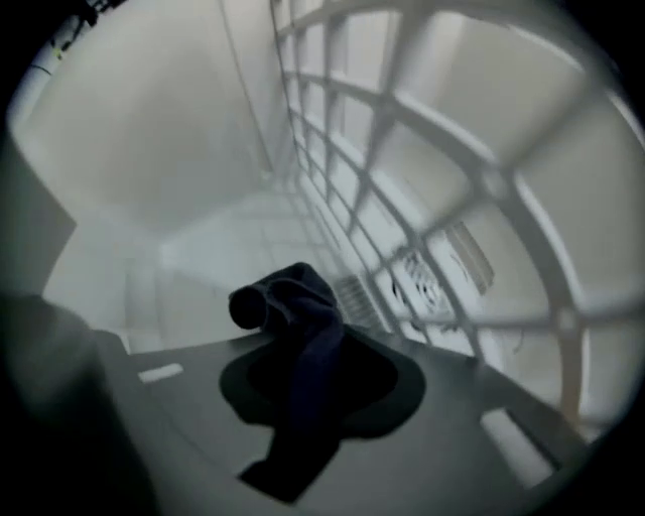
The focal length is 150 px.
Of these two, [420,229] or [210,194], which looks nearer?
[420,229]

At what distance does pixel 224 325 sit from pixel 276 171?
0.503ft

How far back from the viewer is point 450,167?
0.146 m

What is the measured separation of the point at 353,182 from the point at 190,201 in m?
0.166

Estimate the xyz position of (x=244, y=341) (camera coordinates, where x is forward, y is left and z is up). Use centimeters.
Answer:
(7.0, 4.3, -4.8)

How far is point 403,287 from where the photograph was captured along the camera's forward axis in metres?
0.075

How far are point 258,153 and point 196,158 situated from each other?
57 millimetres

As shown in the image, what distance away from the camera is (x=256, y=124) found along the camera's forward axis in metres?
0.098

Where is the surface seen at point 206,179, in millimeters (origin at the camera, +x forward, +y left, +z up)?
(115, 113, 68)

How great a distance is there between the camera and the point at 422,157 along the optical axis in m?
0.159

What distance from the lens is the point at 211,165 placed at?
107 millimetres

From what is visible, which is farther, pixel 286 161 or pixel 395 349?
pixel 286 161

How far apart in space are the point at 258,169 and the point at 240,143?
0.032m

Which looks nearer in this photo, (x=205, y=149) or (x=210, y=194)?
(x=205, y=149)

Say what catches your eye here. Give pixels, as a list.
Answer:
- dark cloth (297,323)

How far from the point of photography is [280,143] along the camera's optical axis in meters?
0.123

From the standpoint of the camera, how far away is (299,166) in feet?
0.500

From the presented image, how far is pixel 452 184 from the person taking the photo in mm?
145
